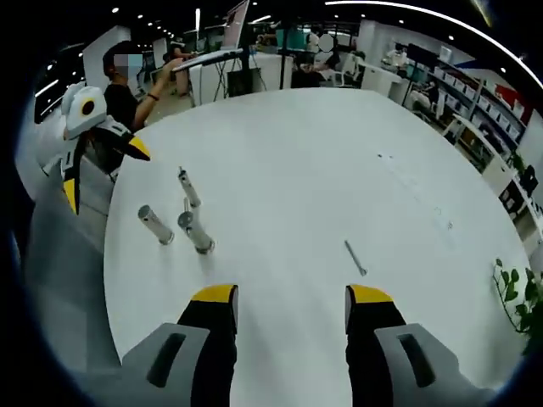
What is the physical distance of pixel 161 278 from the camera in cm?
18.2

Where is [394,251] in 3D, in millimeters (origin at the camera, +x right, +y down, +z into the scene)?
(159, 62, 217)

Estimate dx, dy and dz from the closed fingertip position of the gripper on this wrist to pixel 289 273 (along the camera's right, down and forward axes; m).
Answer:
(0.004, 0.014, 0.075)

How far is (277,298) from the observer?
182mm

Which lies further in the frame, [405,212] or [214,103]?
[214,103]

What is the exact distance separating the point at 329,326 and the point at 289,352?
5.2 cm

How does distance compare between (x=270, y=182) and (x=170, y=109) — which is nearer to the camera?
(x=270, y=182)

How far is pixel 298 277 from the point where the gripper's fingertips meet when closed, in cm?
7.6

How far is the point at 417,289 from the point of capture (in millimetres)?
181

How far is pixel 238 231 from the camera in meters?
0.232

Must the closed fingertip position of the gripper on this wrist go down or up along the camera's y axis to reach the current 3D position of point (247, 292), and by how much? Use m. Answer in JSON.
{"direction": "down", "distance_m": 0.033}

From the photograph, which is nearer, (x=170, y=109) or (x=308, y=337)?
(x=308, y=337)

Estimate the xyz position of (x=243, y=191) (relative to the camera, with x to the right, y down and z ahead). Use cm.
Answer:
(-6.1, -2.6, 27.3)

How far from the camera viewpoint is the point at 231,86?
1.688 metres

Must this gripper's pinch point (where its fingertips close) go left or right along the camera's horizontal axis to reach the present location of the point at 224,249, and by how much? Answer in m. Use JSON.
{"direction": "left", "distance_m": 0.077}

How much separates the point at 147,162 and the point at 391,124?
2.374 feet

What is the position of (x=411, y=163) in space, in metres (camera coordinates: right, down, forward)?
(0.319, -0.111, 0.354)

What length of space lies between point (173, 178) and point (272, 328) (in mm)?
294

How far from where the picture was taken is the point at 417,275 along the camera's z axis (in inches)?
7.62

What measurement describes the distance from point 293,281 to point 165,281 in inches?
6.38

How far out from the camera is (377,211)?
0.850 feet

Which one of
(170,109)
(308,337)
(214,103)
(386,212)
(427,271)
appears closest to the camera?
(308,337)

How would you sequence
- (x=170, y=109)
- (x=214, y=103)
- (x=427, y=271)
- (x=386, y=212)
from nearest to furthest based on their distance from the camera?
(x=427, y=271), (x=386, y=212), (x=214, y=103), (x=170, y=109)

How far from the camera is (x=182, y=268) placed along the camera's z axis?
194 millimetres

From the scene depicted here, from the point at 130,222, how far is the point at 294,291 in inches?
11.23

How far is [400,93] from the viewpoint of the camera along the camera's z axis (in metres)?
2.470

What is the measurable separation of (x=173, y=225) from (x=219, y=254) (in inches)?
3.58
